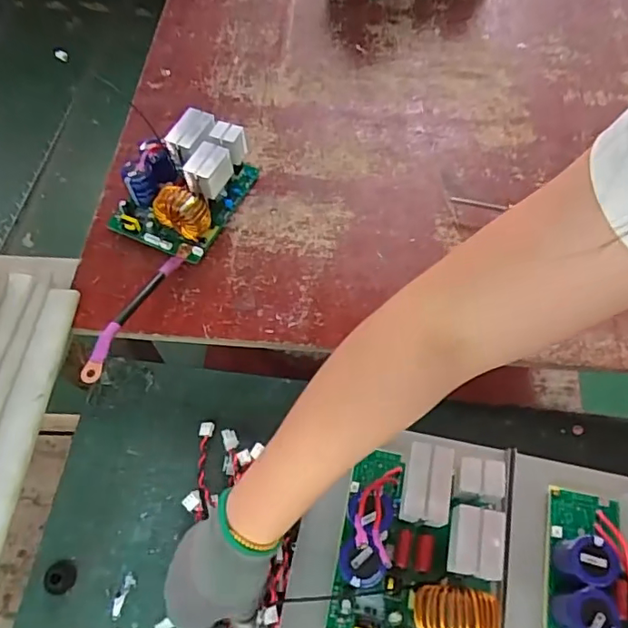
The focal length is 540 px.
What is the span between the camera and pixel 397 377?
34.9 cm

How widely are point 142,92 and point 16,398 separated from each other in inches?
17.03

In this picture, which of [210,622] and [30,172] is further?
[30,172]

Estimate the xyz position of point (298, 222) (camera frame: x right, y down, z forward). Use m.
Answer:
(-0.018, -0.105, 0.620)

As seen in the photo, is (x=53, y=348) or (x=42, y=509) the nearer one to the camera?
(x=53, y=348)

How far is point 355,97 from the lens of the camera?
0.710m

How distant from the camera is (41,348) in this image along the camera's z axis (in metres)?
0.524

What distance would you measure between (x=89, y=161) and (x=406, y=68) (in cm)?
129.8

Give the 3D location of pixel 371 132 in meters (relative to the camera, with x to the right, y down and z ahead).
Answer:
(0.073, -0.229, 0.678)

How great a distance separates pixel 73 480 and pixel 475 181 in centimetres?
56.2

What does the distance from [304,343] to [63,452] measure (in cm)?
85.9

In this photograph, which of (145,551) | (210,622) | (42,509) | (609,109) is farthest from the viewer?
(42,509)

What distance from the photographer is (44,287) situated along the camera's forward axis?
21.89 inches

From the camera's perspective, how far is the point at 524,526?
454mm

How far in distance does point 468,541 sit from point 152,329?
361 millimetres

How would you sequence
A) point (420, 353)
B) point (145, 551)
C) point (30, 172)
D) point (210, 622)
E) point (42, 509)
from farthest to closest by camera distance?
point (30, 172)
point (42, 509)
point (145, 551)
point (210, 622)
point (420, 353)

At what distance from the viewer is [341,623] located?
0.414 m

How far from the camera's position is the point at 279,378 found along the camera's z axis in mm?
593

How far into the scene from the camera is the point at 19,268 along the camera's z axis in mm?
562

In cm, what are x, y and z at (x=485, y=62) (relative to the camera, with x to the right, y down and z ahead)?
(23.7, -34.8, 74.1)

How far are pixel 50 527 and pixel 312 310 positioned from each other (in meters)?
0.340

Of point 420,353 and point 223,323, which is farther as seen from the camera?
point 223,323

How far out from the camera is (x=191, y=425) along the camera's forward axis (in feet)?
1.904
